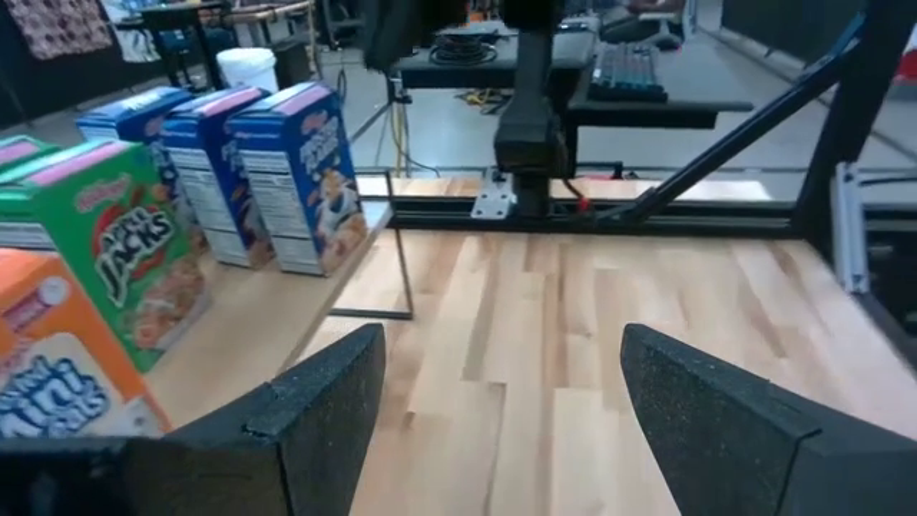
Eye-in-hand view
Q1. Would a 7 centimeters advance along the gripper axis move the fingertips beyond the level of the green cereal box at pixel (83,198)?
A1. No

Q2. Toward which side of the image, left or right, must the orange box at pixel (75,393) move to be horizontally centred?
A2. right

Q3. For the orange box at pixel (75,393) to reach the blue cereal box at pixel (291,135), which depth direction relative to the camera is needed: farther or closer?
A3. farther

Q4. In relation to the orange box at pixel (75,393), is the blue cereal box at pixel (291,135) right or left in the image?
A4. right

